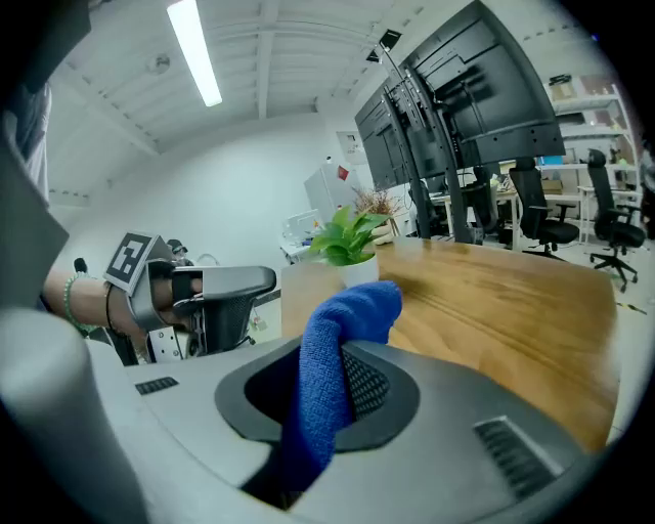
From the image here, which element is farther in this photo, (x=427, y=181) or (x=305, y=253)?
(x=427, y=181)

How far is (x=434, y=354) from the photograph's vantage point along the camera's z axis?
0.159 meters

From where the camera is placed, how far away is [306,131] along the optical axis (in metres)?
1.954

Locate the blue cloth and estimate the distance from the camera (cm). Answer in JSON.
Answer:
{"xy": [320, 364], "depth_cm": 7.6}

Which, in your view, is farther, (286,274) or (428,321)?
(286,274)

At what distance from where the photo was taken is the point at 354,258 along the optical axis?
13.88 inches

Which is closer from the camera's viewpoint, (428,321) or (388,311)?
(388,311)

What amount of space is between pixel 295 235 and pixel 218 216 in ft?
4.595

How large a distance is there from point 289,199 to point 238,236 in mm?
872

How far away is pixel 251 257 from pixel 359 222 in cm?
204.2

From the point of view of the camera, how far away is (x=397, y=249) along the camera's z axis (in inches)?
22.60

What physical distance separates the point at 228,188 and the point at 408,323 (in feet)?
7.938

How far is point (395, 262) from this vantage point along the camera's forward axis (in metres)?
0.469

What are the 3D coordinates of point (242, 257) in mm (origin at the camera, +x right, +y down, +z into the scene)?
(-1162, -50, 1996)

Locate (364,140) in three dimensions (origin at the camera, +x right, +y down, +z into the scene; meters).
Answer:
(0.314, -0.965, 1.037)

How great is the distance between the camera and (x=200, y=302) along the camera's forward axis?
5.03 inches

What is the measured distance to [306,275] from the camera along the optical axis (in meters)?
0.618

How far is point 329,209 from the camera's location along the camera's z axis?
5.801 ft
